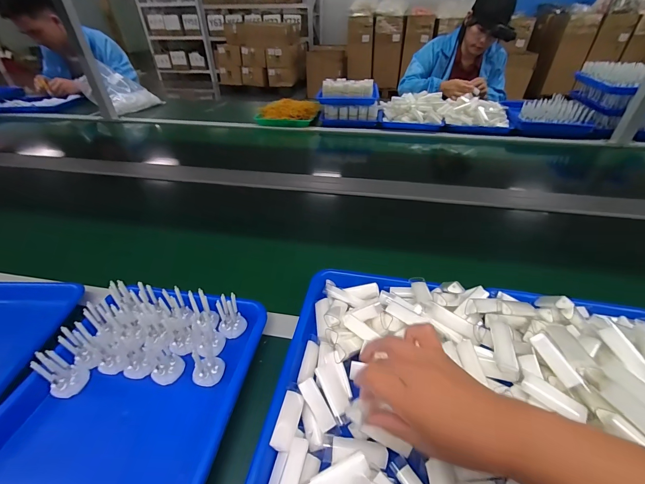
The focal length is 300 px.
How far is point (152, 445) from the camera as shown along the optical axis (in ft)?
1.058

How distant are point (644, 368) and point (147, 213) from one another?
7.223 ft

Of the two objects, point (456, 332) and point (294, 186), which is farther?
point (294, 186)

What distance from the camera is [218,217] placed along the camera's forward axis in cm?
232.1

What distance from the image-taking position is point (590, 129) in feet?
3.287

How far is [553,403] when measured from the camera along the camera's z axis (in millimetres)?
297

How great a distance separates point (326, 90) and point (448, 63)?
0.675 meters

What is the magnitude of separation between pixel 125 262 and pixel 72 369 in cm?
158.5

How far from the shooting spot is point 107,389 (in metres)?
0.359

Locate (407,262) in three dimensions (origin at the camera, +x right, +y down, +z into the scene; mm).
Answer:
(669, 161, 2339)

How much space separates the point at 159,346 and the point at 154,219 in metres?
1.849

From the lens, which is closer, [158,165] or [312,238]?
[158,165]

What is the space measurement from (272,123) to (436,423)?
1175 mm

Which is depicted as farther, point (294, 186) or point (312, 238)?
point (312, 238)

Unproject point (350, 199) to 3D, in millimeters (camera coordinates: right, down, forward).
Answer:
(268, -414, 2855)

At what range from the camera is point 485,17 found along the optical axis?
121.0 centimetres

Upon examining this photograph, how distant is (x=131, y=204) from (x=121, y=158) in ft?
1.123

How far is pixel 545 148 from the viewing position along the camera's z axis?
1.140 m

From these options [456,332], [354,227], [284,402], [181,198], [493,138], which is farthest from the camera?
[354,227]

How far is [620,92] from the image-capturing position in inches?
38.40

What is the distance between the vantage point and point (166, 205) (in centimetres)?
202.1

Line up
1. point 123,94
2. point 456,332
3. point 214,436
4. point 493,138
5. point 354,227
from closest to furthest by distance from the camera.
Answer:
1. point 214,436
2. point 456,332
3. point 493,138
4. point 123,94
5. point 354,227

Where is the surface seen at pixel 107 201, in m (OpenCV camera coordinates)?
(-1.213, -0.226, 1.669)
